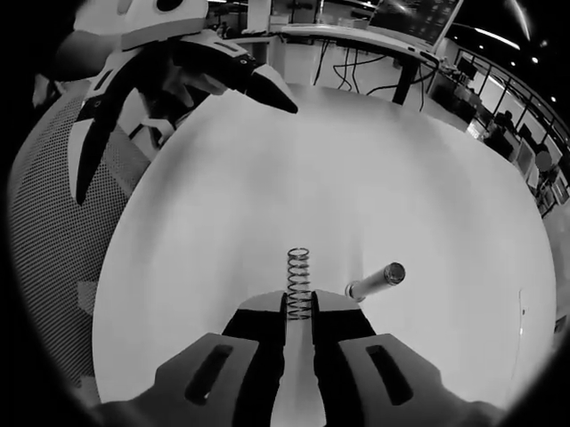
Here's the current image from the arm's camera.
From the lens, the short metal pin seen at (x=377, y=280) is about 3.4 inches away.
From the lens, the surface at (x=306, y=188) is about 7.0 inches away.
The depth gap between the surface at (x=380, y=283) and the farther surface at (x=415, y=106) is 94.2 inches.
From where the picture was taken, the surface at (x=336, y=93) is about 12.9 inches away.
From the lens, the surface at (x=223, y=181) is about 7.0 inches away.
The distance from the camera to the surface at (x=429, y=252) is 5.7 inches.
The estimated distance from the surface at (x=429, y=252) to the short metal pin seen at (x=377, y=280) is 4.2 inches.
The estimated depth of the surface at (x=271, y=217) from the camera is 6.2 inches.
